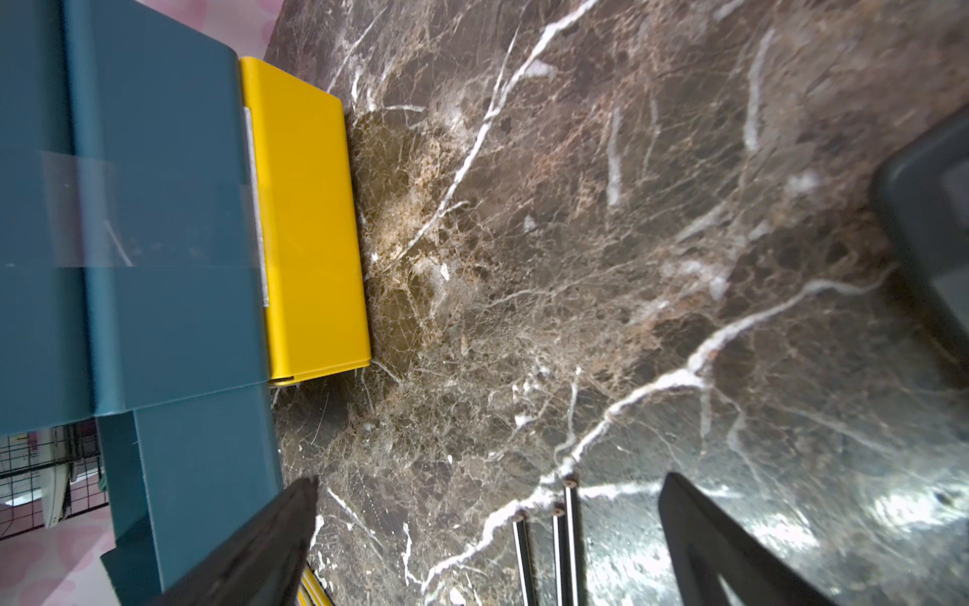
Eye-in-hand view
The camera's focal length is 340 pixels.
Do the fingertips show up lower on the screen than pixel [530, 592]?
No.
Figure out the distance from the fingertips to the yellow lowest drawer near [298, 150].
25cm, roughly.
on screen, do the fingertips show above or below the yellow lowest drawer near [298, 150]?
The fingertips appear below the yellow lowest drawer near [298, 150] in the frame.
